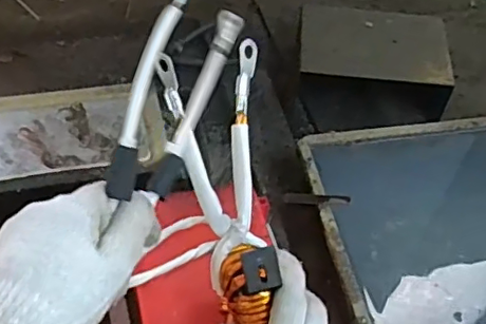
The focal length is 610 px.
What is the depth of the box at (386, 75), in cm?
87.2
